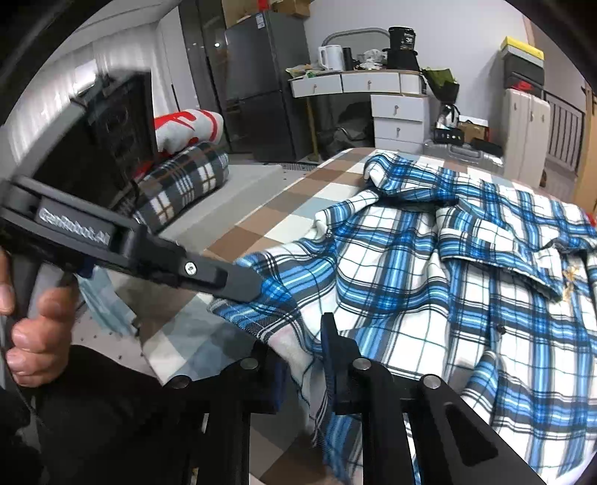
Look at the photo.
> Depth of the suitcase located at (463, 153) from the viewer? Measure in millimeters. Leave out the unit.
864
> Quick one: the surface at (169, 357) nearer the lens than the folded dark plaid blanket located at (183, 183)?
Yes
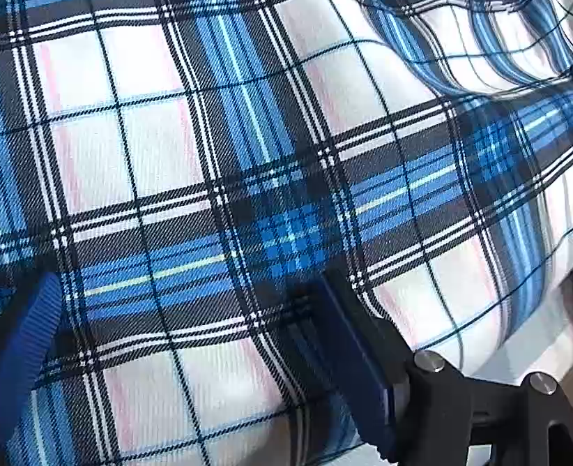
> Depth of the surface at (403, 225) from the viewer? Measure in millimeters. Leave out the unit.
129
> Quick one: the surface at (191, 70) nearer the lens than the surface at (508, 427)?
No
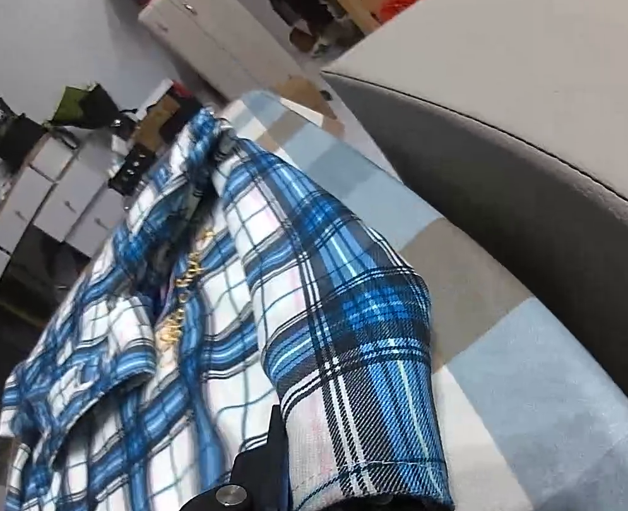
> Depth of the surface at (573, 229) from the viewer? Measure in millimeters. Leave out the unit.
108
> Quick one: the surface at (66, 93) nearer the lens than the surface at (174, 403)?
No
